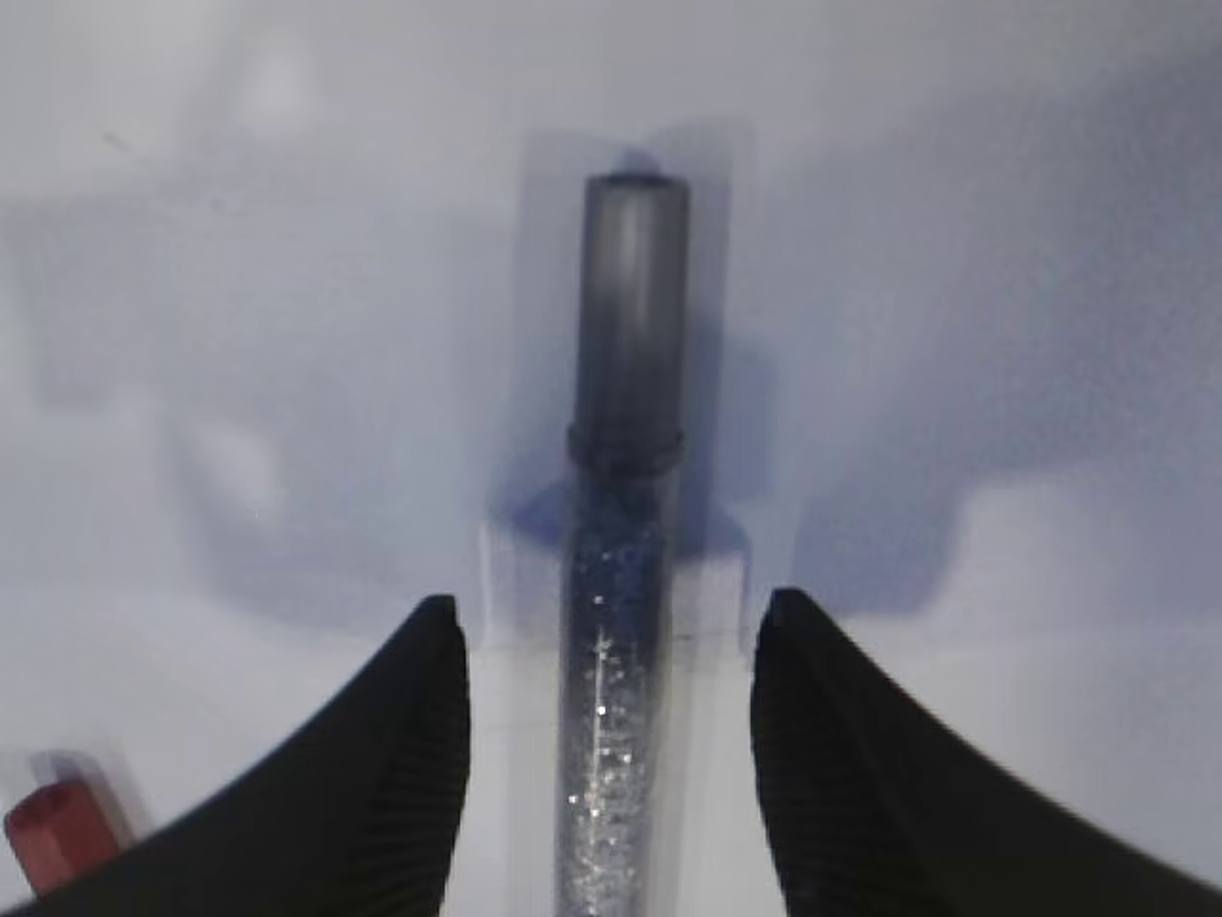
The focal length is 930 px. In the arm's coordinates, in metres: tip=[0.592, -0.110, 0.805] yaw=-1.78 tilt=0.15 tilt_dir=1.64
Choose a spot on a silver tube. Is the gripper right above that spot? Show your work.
Silver tube: pixel (615, 726)
Spot straight below the gripper: (606, 620)
Offset right in the picture: about 0.002 m
Offset up in the picture: about -0.013 m
Picture right, in the arm's axes = (cos(yaw), sin(yaw)) = (cos(-1.78), sin(-1.78)) = (-0.208, -0.978)
Picture up, in the arm's axes = (-sin(yaw), cos(yaw)) = (0.978, -0.208)
Move = offset right * picture right + offset up * picture up = 0.002 * (-0.208, -0.978) + (-0.013) * (0.978, -0.208) = (-0.013, 0.001) m
Target = tip + move = (0.592, -0.110) + (-0.013, 0.001) = (0.579, -0.109) m
Distance to move = sqrt((-0.013)^2 + 0.001^2) = 0.013 m
Lined up (within 0.02 m)? 0.013 < 0.02, so yes
